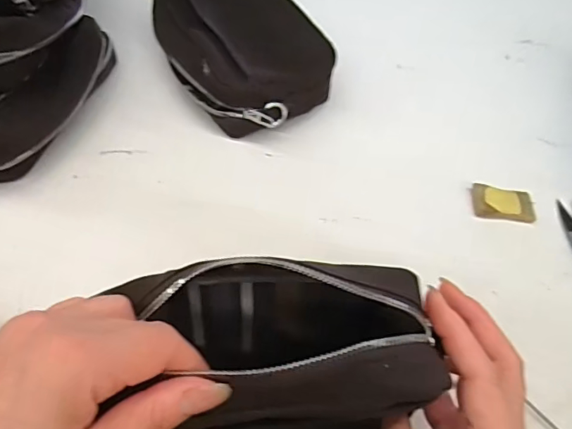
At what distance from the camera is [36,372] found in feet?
0.509

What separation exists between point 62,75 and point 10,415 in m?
0.361

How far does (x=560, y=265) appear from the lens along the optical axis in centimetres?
41.7

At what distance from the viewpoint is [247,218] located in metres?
0.400

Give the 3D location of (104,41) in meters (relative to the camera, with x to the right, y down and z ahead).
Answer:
(-0.176, -0.166, 0.469)

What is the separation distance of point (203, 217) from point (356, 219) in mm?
128

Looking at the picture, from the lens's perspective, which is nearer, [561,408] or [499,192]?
[561,408]

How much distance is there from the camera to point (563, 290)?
403 mm

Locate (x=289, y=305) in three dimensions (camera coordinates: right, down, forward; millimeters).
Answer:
(1, 48, 256)

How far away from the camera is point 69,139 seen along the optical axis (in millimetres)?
431

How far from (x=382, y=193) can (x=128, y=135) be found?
0.234m

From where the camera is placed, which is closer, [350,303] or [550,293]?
[350,303]

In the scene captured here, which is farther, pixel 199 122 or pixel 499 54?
pixel 499 54

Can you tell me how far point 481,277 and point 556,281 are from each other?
55 mm

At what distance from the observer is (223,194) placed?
415 mm

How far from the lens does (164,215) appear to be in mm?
390

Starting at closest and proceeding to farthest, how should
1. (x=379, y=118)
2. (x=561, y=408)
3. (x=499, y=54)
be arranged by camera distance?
(x=561, y=408)
(x=379, y=118)
(x=499, y=54)

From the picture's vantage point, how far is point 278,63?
0.444 m

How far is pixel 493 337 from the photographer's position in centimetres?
26.9

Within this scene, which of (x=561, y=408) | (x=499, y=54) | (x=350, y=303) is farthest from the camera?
(x=499, y=54)

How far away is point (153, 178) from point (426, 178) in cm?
24.1

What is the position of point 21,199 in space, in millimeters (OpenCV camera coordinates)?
(-224, -13, 394)

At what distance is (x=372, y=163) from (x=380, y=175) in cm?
1.4
